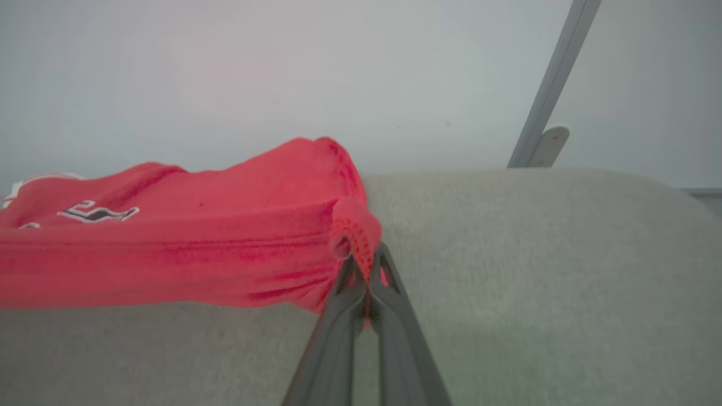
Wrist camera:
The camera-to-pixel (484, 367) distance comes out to 0.16 metres.
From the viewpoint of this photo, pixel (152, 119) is 0.37 metres away.
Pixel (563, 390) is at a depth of 0.15 metres.
